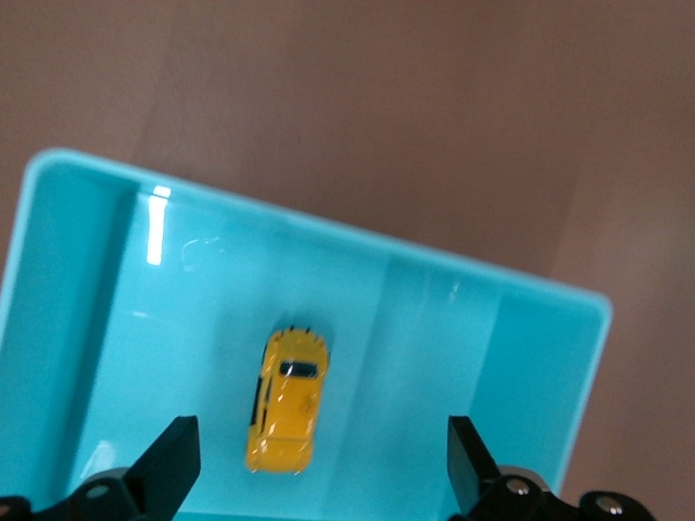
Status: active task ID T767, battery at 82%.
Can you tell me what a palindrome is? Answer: A palindrome is a word or phrase that reads the same forwards and backwards, like 'level'.
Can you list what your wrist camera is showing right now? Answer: I can see a yellow toy car in a blue plastic bin, a brown surface around it, and two black gripper fingers.
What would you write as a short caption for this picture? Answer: Toy car waiting in a blue bin
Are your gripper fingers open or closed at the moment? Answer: Open, with a gap between them
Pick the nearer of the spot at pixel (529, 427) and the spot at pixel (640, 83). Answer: spot at pixel (529, 427)
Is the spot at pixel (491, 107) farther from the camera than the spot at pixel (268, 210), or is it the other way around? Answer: spot at pixel (491, 107)
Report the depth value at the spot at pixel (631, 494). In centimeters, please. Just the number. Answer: 42.7
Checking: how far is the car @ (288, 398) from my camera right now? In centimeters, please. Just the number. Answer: 27.9
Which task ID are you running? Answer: T767
